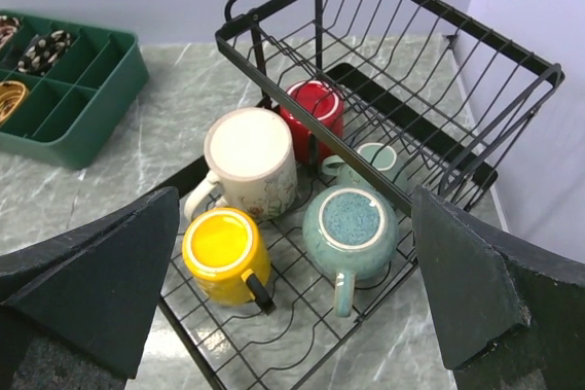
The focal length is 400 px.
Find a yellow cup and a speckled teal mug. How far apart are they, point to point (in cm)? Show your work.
Yellow cup: pixel (224, 252), depth ~ 41.4 cm
Speckled teal mug: pixel (351, 222), depth ~ 43.0 cm
Difference across the image ~ 13.5 cm
Depth difference = 43.0 - 41.4 = 1.6 cm
Straight-line distance = sqrt(difference across the image**2 + depth difference**2) = sqrt(13.5**2 + 1.6**2) = 13.6 cm
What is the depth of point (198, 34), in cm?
75.3
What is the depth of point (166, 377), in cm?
45.1
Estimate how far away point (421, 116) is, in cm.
54.8
